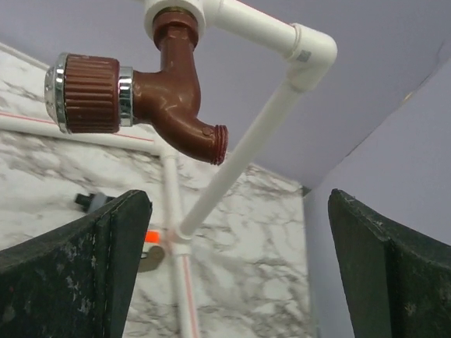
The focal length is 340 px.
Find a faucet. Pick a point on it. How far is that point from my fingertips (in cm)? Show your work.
Where the fingertips would meet: pixel (237, 195), depth ≈ 14.9 cm
Faucet: pixel (103, 96), depth ≈ 14.8 cm
Forward = object depth - fingertip depth = 14.8 - 14.9 = -0.1 cm
Right of the fingertips ≈ -5.9 cm
Down from the fingertips ≈ -4.3 cm
Distance = sqrt(forward^2 + right^2 + down^2) = sqrt((-0.1)^2 + (-5.9)^2 + (-4.3)^2) = 7.3 cm
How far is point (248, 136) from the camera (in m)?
0.371
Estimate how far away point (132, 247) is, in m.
0.126
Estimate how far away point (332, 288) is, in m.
0.616
